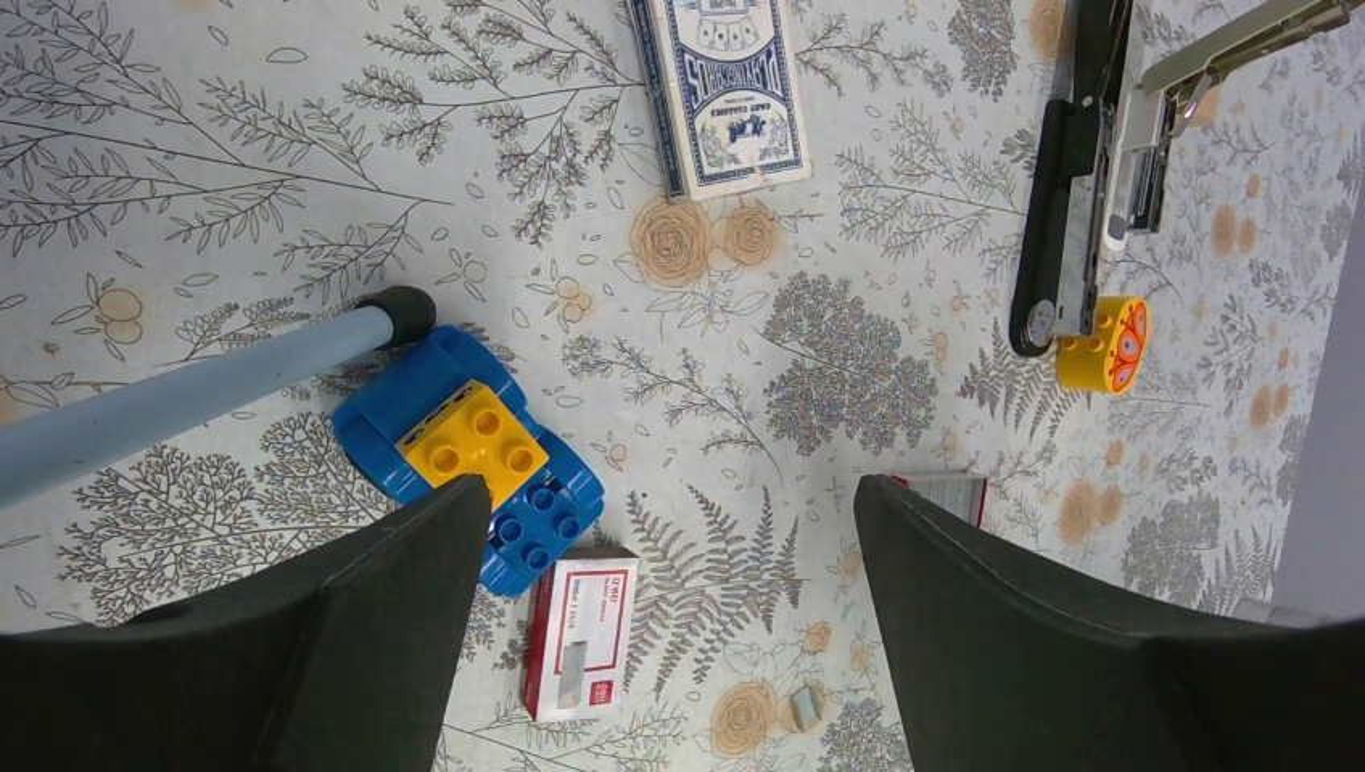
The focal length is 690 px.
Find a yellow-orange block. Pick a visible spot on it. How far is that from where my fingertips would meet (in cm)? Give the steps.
Where the fingertips would meet: pixel (675, 480), depth: about 14.9 cm
Yellow-orange block: pixel (470, 441), depth: about 20.6 cm
Forward = object depth - fingertip depth = 20.6 - 14.9 = 5.7 cm
Right of the fingertips: about -6.2 cm
Down from the fingertips: about -0.4 cm
Total distance = sqrt(forward^2 + right^2 + down^2) = sqrt(5.7^2 + (-6.2)^2 + (-0.4)^2) = 8.4 cm
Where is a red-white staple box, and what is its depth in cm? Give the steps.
Position in the image: (585, 587)
Edges: (570, 718), (589, 548)
Size in the image = sqrt((589 - 570)^2 + (718 - 548)^2) = 171 px
Physical size: about 7.0 cm
Depth = focal length * physical size / size in the image = 690 * 7.0 / 171 = 28.2 cm
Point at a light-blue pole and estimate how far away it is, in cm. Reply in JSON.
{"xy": [63, 443], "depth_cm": 12.1}
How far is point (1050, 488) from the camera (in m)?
0.461
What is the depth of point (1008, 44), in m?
0.388
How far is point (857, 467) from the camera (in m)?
0.367
